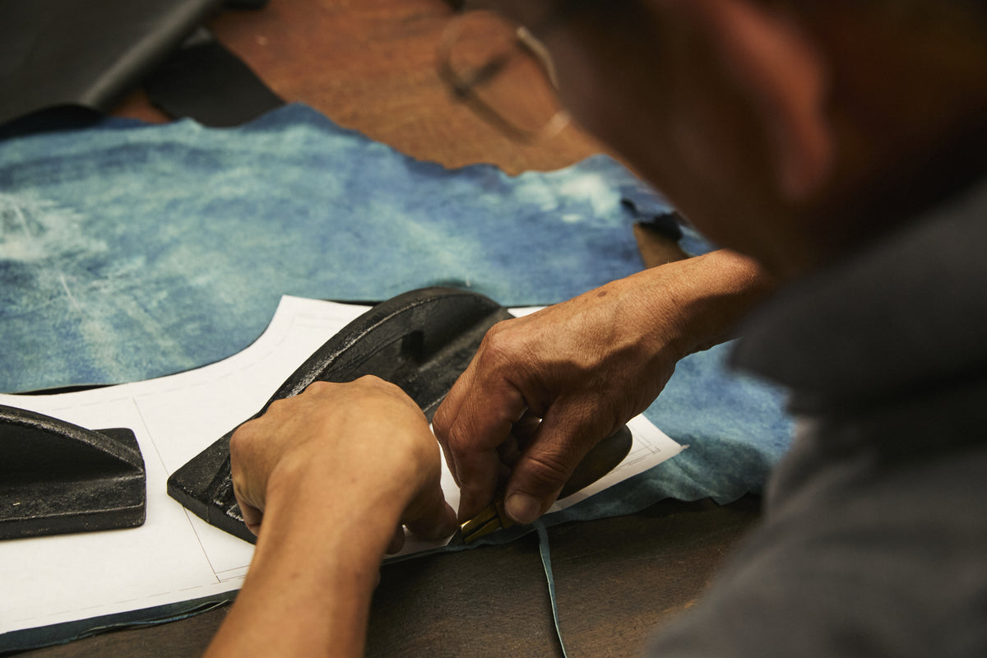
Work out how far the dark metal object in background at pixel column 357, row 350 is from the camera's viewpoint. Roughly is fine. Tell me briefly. Approximately 57 cm.
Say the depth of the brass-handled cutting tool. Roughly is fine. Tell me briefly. Somewhere near 56 cm.
